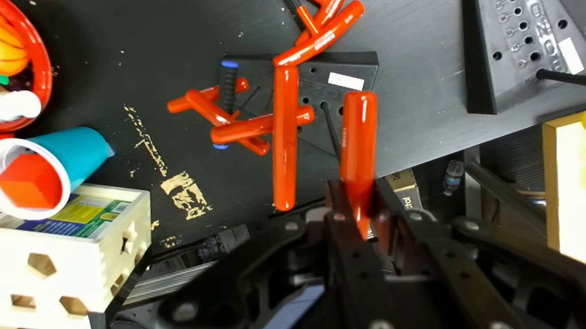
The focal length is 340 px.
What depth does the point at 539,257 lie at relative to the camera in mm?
102

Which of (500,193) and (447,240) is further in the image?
(500,193)

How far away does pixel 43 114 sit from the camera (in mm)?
480

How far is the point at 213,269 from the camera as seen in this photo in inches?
3.85

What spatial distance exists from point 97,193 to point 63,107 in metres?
0.13

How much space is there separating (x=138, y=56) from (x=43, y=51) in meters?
0.10

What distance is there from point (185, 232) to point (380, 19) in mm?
429

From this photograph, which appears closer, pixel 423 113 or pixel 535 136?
pixel 423 113

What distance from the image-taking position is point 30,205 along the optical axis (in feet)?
1.26

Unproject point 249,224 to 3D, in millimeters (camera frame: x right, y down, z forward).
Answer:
(-75, 95, 541)

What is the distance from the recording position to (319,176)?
1.674 ft

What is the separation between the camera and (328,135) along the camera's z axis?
45.3 cm

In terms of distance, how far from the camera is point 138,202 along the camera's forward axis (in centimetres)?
48.6

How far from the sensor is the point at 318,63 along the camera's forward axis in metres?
0.42

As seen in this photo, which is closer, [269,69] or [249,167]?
[269,69]

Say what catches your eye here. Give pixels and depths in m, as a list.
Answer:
- black holder (311, 75): 0.428 m

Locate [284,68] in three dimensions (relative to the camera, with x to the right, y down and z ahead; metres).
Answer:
(-0.008, -0.065, 0.223)

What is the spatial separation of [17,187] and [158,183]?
0.579 ft
